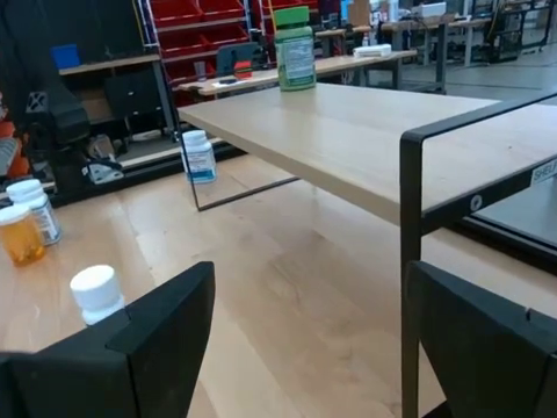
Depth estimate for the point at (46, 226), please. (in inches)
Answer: Roughly 19.3 in.
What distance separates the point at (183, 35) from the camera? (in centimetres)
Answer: Roughly 416.8 cm.
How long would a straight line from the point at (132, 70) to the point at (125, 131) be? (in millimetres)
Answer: Roughly 657 mm.
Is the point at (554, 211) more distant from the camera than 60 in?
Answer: Yep.
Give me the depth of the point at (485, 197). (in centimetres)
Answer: Roughly 16.9 cm.
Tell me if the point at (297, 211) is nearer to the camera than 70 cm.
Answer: Yep.
